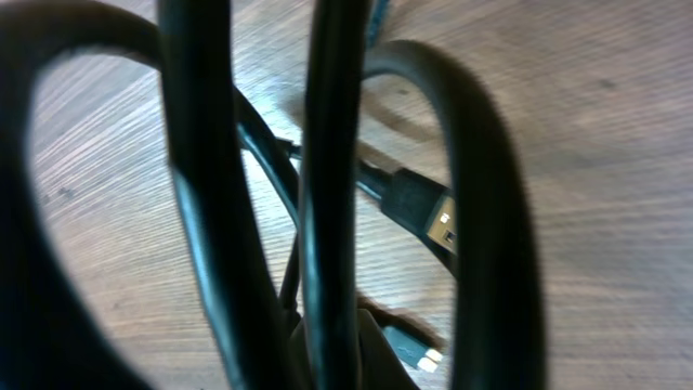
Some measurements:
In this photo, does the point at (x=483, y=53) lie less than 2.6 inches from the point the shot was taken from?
no

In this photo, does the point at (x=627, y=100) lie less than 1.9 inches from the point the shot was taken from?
no

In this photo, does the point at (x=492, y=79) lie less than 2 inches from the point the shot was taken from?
no

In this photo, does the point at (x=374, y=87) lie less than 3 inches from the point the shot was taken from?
no

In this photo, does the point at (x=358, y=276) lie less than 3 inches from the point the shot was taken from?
no

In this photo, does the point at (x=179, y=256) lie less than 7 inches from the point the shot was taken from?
no

